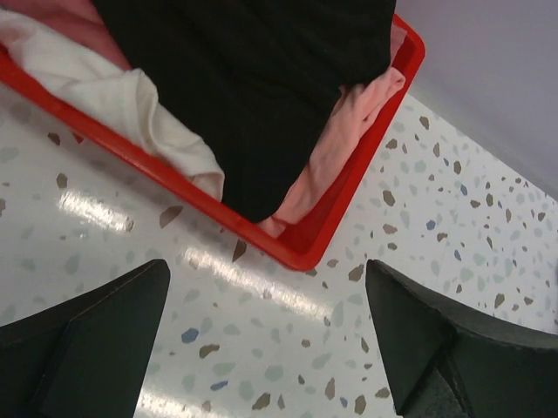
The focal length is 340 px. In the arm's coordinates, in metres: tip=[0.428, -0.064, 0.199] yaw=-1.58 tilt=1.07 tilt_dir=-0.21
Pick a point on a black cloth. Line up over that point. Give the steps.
Black cloth: at (248, 71)
Where the gripper would land: (204, 272)
Offset right in the image ≈ 0.012 m
Offset up in the image ≈ 0.150 m
Image right, in the arm's axes = (cos(yaw), sin(yaw)) = (cos(-1.58), sin(-1.58)) = (-0.009, -1.000)
Image up, in the arm's axes = (-sin(yaw), cos(yaw)) = (1.000, -0.009)
Move = offset right × image right + offset up × image up = 0.012 × (-0.009, -1.000) + 0.150 × (1.000, -0.009) = (0.150, -0.013) m
Target = tip + move = (0.428, -0.064) + (0.150, -0.013) = (0.578, -0.077) m
Length of the move = √(0.150² + (-0.013)²) = 0.151 m
Lined up before the move (within 0.02 m)? 0.151 ≥ 0.02, so no
